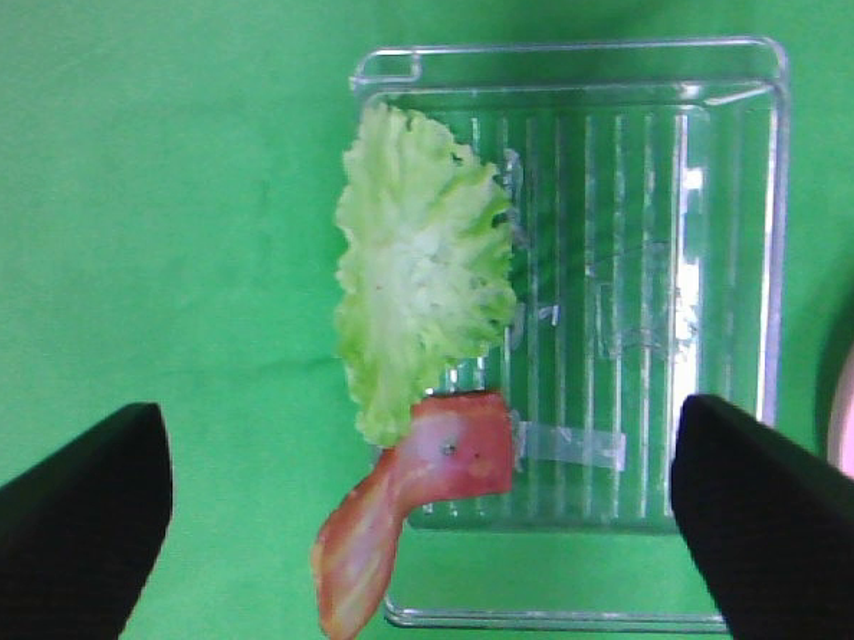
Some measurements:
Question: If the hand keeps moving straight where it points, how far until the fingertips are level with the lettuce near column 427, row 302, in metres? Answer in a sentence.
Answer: Along the gripper's pointing direction, the lettuce near column 427, row 302 lies ahead of the fingertips by 0.15 m.

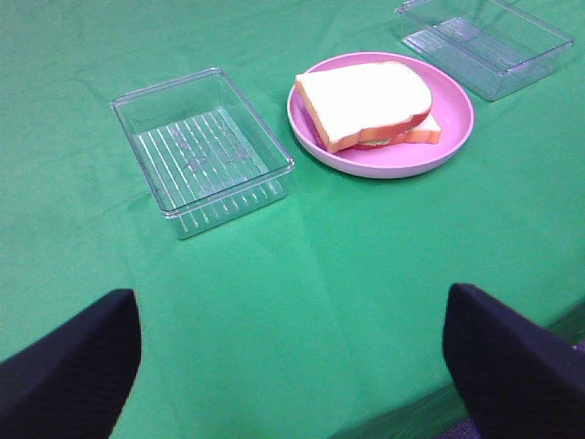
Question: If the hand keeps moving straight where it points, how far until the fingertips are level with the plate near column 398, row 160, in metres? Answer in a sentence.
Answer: Along the gripper's pointing direction, the plate near column 398, row 160 lies ahead of the fingertips by 0.38 m.

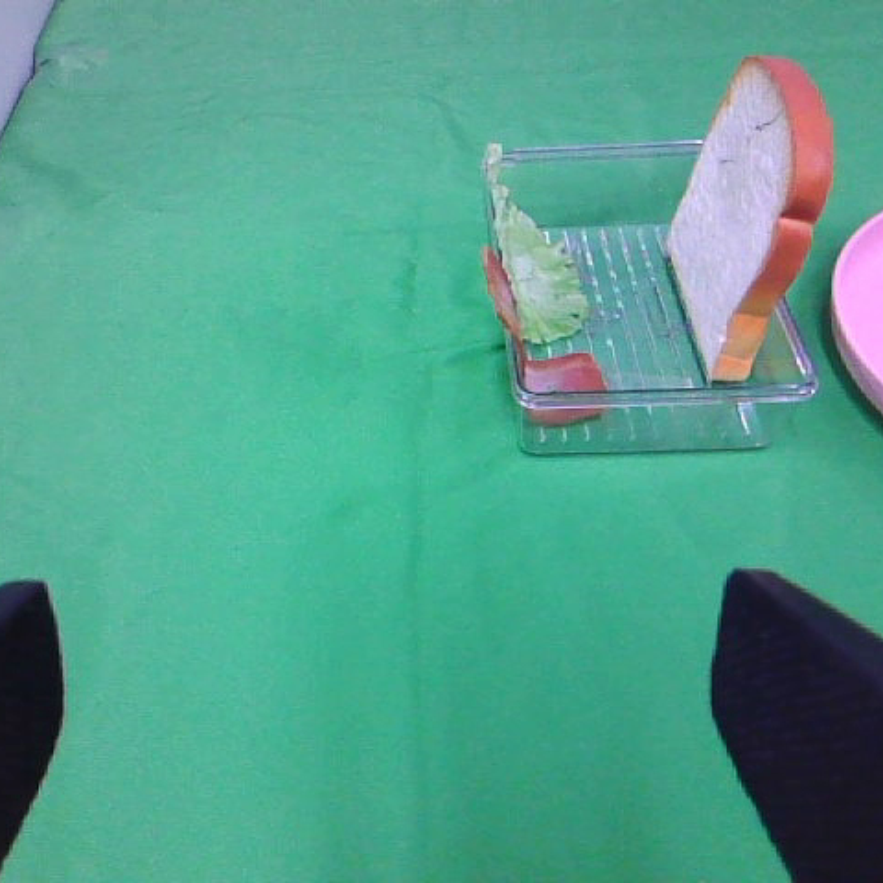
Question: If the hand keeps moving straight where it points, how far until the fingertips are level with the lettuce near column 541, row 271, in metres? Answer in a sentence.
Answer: Along the gripper's pointing direction, the lettuce near column 541, row 271 lies ahead of the fingertips by 0.41 m.

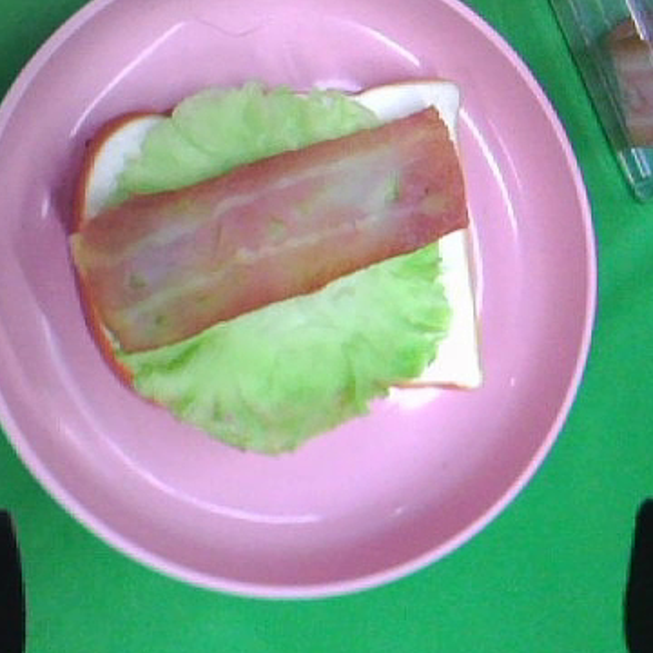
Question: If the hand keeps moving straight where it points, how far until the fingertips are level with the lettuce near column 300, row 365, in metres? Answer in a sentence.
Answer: Along the gripper's pointing direction, the lettuce near column 300, row 365 lies ahead of the fingertips by 0.16 m.

